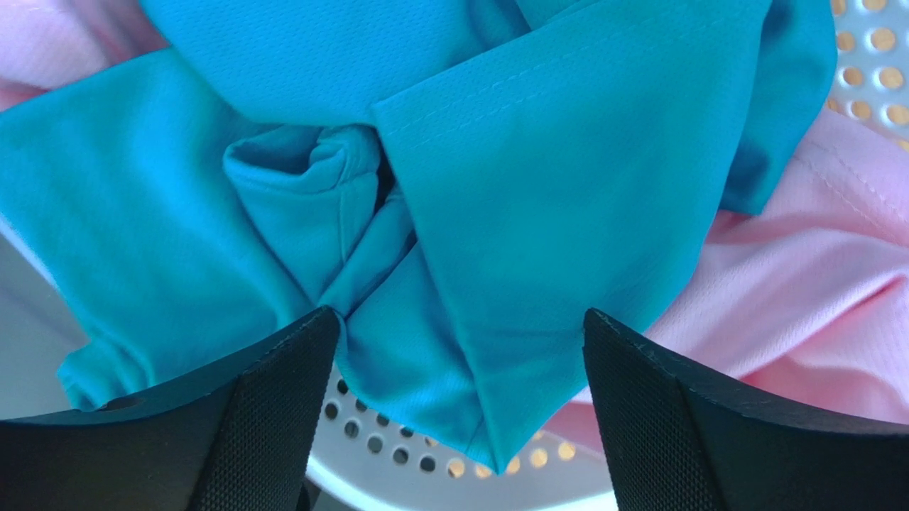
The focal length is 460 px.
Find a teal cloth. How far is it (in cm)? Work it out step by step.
Location: (585, 119)
Edge pixels: (22, 235), (704, 235)
Apparent size = 704 - 22 = 682 px
True size ≈ 19.5 cm
Depth = focal length · true size / apparent size = 460 · 19.5 / 682 = 13.2 cm
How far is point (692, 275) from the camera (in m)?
0.14
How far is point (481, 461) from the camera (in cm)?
16.7
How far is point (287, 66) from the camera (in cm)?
12.0
